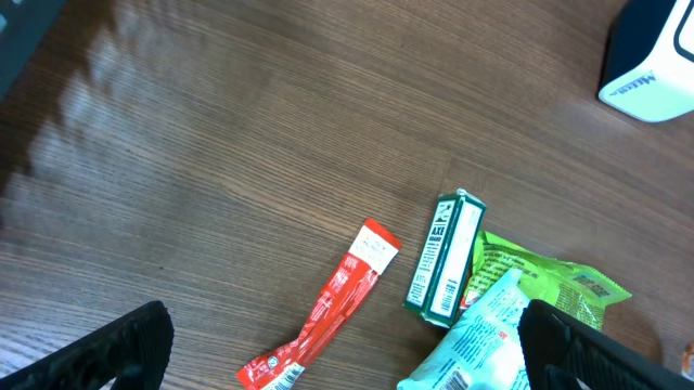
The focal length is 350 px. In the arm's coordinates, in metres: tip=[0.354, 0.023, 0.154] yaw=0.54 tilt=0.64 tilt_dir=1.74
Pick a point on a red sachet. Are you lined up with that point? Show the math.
Red sachet: pixel (273, 369)
Spot straight below the gripper: (285, 272)
Offset right in the picture ≈ -0.008 m
Offset up in the picture ≈ -0.064 m
Picture right, in the arm's axes = (cos(yaw), sin(yaw)) = (cos(0.54), sin(0.54)) = (0.858, 0.514)
Picture up, in the arm's axes = (-sin(yaw), cos(yaw)) = (-0.514, 0.858)
Move = offset right * picture right + offset up * picture up = -0.008 * (0.858, 0.514) + (-0.064) * (-0.514, 0.858) = (0.026, -0.059) m
Goal = tip + move = (0.354, 0.023) + (0.026, -0.059) = (0.380, -0.036) m
Distance to move = sqrt(0.026^2 + (-0.059)^2) = 0.064 m
Lined up (within 0.02 m)? 0.064 >= 0.02, so no
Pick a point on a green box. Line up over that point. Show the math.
Green box: pixel (445, 265)
Spot straight below the gripper: (285, 272)
Offset right in the picture ≈ 0.109 m
Offset up in the picture ≈ 0.006 m
Picture right, in the arm's axes = (cos(yaw), sin(yaw)) = (cos(0.54), sin(0.54)) = (0.858, 0.514)
Picture up, in the arm's axes = (-sin(yaw), cos(yaw)) = (-0.514, 0.858)
Move = offset right * picture right + offset up * picture up = 0.109 * (0.858, 0.514) + 0.006 * (-0.514, 0.858) = (0.090, 0.061) m
Goal = tip + move = (0.354, 0.023) + (0.090, 0.061) = (0.444, 0.084) m
Distance to move = sqrt(0.090^2 + 0.061^2) = 0.109 m
Lined up already (within 0.02 m)? 0.109 >= 0.02, so no
